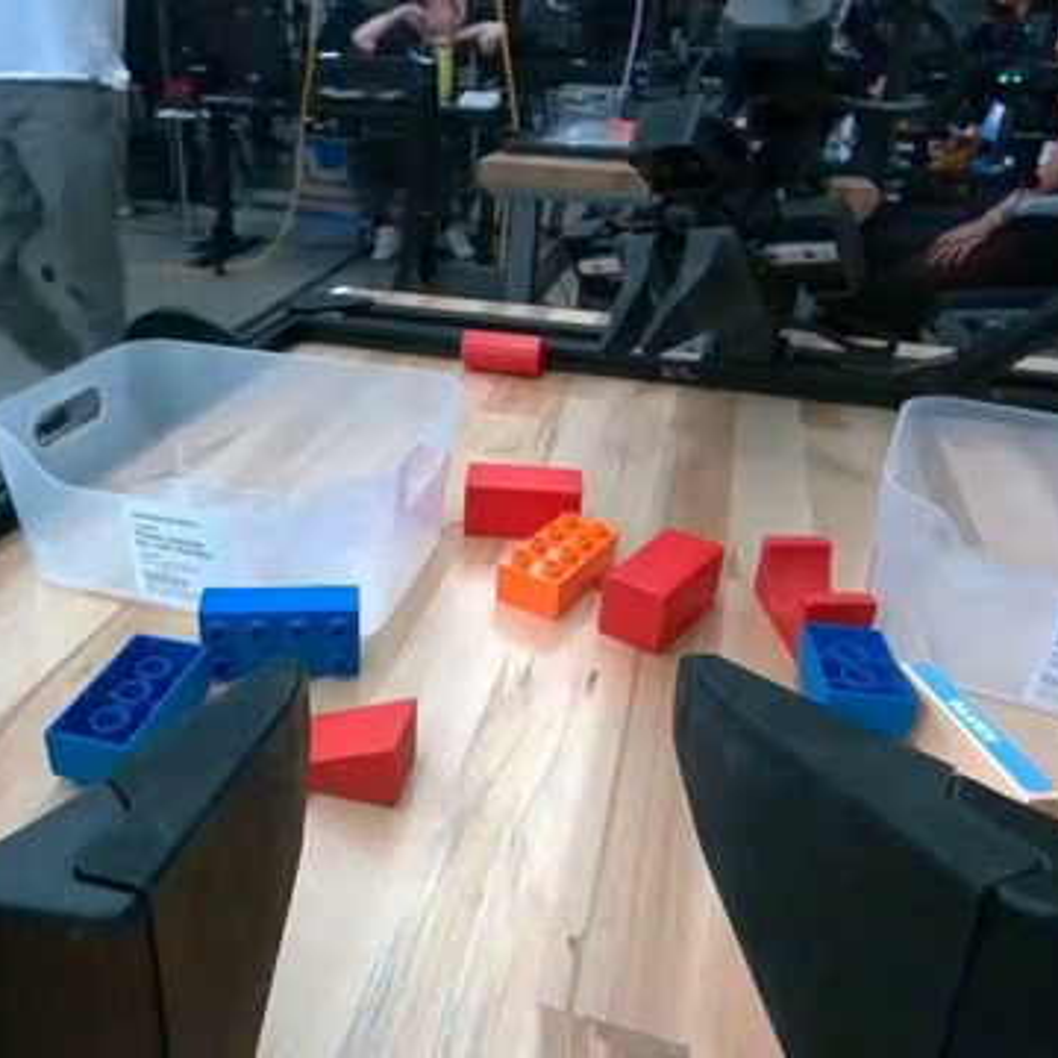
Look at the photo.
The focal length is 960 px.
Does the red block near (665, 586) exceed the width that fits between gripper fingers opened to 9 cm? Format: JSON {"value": false}
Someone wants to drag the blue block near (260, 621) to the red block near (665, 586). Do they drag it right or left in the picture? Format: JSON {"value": "right"}
